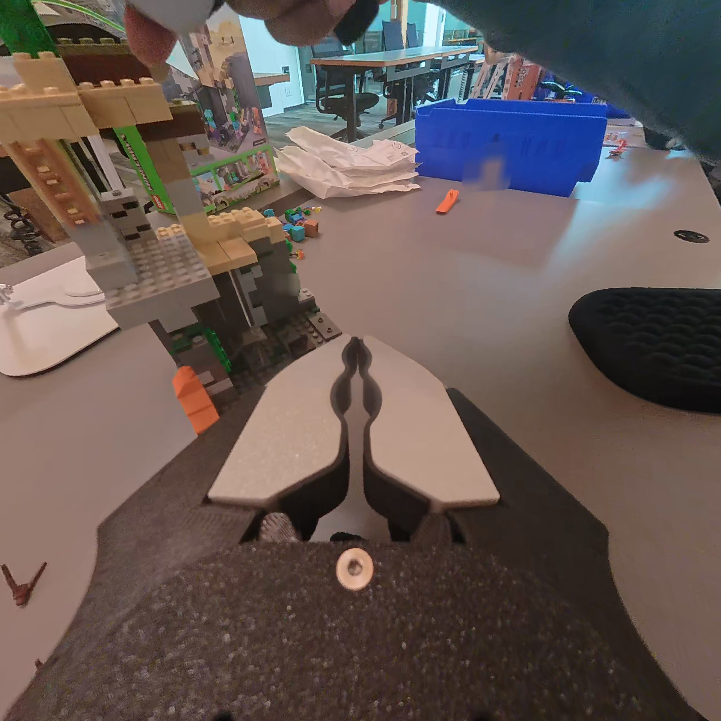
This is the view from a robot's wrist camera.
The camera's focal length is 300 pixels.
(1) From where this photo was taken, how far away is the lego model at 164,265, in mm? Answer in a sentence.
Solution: From where the picture was taken, the lego model at 164,265 is about 164 mm away.
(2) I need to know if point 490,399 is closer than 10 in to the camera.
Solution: Yes
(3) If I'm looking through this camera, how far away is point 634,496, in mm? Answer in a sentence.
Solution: Seen from the camera, point 634,496 lies at a depth of 170 mm.
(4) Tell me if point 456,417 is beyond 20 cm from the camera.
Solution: No
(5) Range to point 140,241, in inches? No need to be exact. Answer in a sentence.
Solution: In this image, the depth of point 140,241 is roughly 7 in.
